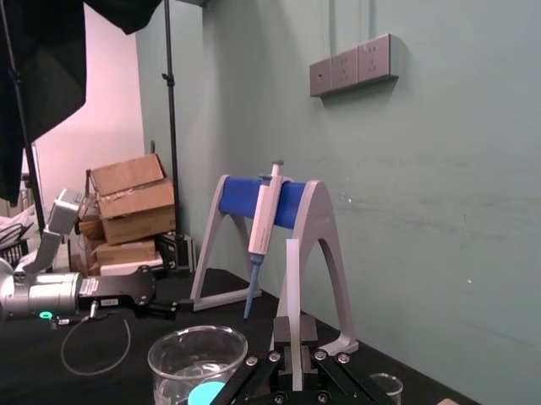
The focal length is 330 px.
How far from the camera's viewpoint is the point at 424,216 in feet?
2.349

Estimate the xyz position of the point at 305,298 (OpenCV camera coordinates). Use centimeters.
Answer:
(10.2, 29.2, 107.2)

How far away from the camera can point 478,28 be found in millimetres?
599

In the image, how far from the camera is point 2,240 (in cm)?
111.2

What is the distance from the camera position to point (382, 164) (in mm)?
792

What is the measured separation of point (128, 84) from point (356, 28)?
2.169 metres

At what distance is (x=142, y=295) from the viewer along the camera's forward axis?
44.9 centimetres

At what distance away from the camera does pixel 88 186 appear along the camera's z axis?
6.157 ft

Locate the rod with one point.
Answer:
[293,294]

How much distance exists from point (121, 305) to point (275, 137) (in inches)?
31.72

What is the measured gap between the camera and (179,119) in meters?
1.851

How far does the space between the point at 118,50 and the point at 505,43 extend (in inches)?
100.78

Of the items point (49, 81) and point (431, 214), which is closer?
point (431, 214)

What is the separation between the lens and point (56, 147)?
90.79 inches

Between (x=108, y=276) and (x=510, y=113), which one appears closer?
(x=108, y=276)

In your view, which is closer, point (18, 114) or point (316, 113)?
point (316, 113)

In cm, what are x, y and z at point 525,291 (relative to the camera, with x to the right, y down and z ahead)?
(43.9, 14.7, 57.6)

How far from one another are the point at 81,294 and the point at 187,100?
149.1cm
